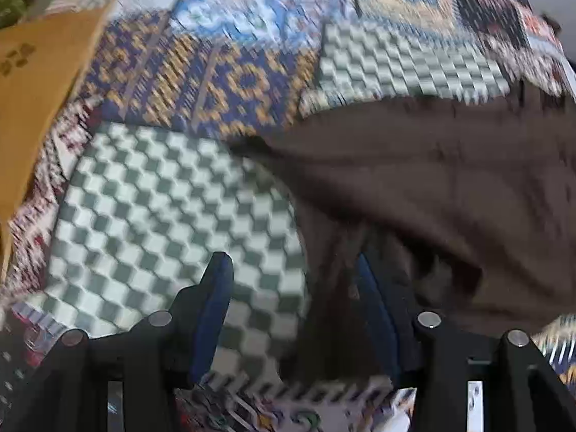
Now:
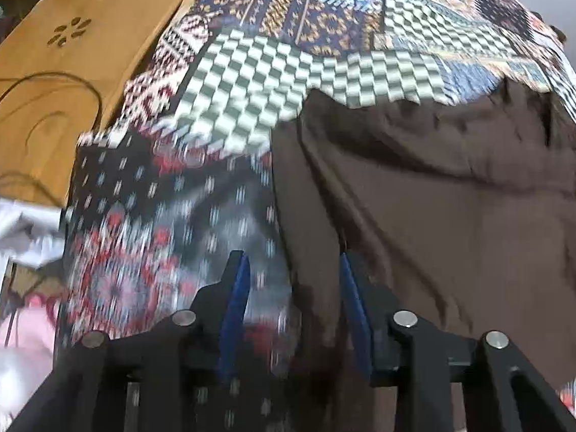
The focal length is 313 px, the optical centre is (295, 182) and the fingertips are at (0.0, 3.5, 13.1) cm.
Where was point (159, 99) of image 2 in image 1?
[35, 251]
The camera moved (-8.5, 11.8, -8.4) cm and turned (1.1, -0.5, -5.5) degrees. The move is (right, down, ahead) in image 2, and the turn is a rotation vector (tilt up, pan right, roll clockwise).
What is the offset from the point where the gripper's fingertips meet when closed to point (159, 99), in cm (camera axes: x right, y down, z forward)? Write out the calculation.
Same point in image 1: (35, 251)
Lens distortion: too large to triangulate
Estimated depth ≈ 27.0 cm
Right of the camera ≈ -13.0 cm
Down from the camera ≈ -7.9 cm
From the fingertips = (right, down, depth) - fingertips = (-13.0, -7.9, 27.0) - (0.0, 3.5, 13.1) = (-13.0, -11.4, 13.9) cm
Between the fingers? no
